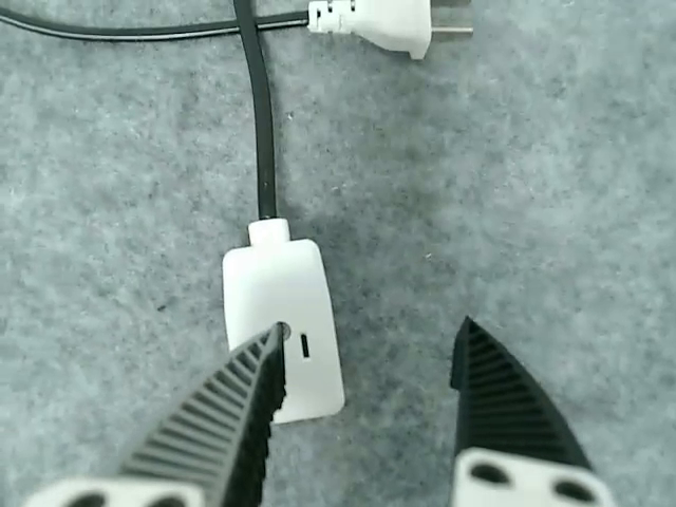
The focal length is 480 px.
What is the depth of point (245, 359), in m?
0.107
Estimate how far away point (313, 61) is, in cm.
16.0
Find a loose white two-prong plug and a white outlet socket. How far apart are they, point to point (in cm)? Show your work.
Loose white two-prong plug: at (375, 21), depth ≈ 15.2 cm
White outlet socket: at (286, 306), depth ≈ 13.4 cm
Gap across the image ≈ 9.2 cm
Depth gap = 15.2 - 13.4 = 1.8 cm
Straight-line distance = √(gap across the image² + depth gap²) = √(9.2² + 1.8²) = 9.4 cm
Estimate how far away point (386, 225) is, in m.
0.157
